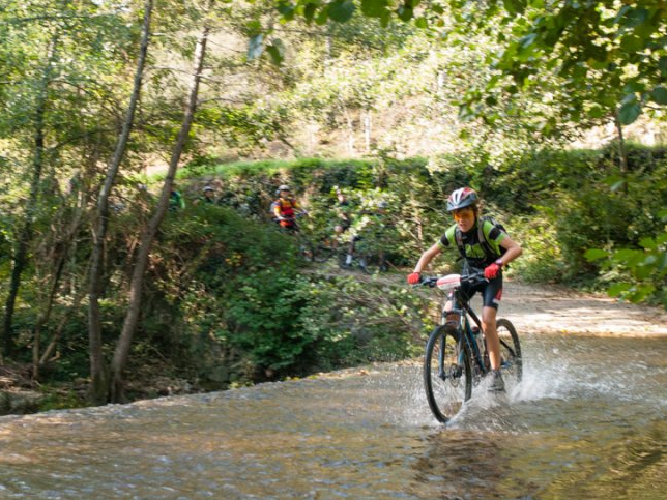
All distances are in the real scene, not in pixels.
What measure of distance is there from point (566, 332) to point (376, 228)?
15.5ft

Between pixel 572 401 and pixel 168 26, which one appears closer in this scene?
pixel 572 401

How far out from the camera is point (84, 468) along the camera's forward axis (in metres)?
4.94

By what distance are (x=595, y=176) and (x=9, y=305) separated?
15621 mm

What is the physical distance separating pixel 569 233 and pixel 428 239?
5.45m

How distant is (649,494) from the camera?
4.42 m

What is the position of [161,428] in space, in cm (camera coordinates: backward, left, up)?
(-634, 150, -155)

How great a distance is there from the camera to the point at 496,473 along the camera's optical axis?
4.88 m

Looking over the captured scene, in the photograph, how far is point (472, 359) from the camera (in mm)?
7036

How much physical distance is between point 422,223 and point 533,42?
33.7ft

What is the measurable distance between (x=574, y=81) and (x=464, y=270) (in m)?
2.04

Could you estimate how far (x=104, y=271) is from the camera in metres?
15.9

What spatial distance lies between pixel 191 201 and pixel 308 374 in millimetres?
5317

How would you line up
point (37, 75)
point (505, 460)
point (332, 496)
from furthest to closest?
point (37, 75), point (505, 460), point (332, 496)

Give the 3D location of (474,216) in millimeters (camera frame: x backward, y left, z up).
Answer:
(-7054, -1350, 317)

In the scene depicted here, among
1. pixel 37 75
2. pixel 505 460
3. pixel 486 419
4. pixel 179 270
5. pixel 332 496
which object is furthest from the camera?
pixel 179 270

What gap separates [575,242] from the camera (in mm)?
19218

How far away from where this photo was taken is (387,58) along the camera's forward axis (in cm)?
1714

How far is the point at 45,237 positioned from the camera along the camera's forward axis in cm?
1530

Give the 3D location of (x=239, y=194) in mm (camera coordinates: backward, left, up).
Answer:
(-23432, 3005, 1792)

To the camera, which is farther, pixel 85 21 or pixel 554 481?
pixel 85 21

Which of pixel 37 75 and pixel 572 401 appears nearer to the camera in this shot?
pixel 572 401

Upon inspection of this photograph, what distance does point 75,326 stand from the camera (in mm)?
16953
